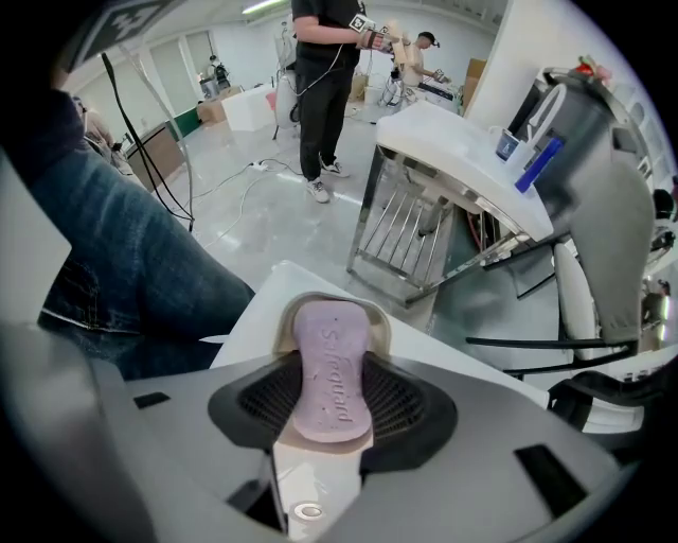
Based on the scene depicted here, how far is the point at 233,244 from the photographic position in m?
0.979

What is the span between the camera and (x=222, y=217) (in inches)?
41.34

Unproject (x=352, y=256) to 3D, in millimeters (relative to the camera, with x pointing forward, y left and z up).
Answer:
(793, -78, 90)

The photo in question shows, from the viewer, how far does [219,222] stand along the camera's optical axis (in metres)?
1.037

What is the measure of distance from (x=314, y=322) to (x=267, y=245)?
3.311 feet

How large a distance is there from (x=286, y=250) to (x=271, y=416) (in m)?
0.977

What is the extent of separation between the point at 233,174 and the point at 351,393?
182.5 centimetres

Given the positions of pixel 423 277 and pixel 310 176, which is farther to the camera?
pixel 310 176

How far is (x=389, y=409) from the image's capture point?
0.072 m

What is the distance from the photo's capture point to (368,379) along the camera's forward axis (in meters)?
0.092

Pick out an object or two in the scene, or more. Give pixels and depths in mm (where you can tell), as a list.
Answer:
- lilac soap (328,334): 97 mm
- beige dish (381,323)

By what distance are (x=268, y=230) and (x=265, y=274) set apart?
0.313 m

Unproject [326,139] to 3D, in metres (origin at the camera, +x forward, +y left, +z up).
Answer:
(0.966, 0.071, 0.984)

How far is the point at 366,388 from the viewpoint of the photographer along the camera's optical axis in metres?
0.094

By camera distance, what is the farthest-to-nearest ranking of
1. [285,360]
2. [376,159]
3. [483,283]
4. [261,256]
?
[261,256], [483,283], [376,159], [285,360]

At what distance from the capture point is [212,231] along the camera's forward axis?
3.310ft

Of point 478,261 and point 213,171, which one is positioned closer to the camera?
point 478,261

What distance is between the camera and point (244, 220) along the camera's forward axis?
41.18 inches
